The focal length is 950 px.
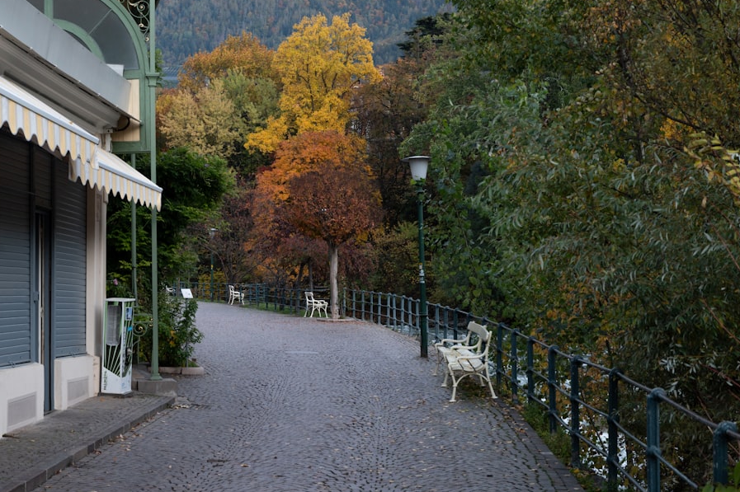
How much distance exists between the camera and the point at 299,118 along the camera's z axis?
47.5 meters

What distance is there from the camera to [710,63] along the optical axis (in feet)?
25.5

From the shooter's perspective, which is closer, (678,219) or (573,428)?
(678,219)

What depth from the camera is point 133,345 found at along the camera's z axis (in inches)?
553

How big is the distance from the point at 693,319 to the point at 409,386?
7.62m

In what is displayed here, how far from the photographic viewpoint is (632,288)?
7692mm

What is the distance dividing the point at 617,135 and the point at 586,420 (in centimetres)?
528

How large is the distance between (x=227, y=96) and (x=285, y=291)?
740 inches

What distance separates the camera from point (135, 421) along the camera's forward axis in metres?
10.7

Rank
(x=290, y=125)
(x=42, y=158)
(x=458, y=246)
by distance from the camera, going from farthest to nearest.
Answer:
(x=290, y=125) → (x=458, y=246) → (x=42, y=158)

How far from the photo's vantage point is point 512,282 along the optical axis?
15.5 m

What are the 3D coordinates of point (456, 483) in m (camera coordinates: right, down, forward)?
(0.72, 1.98, 7.92)

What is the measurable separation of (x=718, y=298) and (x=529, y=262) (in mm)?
1802

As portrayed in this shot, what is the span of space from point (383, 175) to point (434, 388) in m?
31.3

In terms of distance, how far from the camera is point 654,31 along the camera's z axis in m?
8.59

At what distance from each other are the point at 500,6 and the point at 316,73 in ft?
122

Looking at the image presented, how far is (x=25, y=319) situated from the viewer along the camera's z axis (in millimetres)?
10476

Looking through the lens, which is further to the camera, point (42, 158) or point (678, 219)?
point (42, 158)

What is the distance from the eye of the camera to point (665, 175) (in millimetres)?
7332

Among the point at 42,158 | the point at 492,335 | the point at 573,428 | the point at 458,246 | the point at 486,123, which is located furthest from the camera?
the point at 486,123

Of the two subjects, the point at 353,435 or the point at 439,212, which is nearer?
the point at 353,435

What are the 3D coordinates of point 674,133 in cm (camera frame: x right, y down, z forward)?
(295, -109, 918)

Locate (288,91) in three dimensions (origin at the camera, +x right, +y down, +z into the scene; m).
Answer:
(-4.25, -8.07, 49.06)
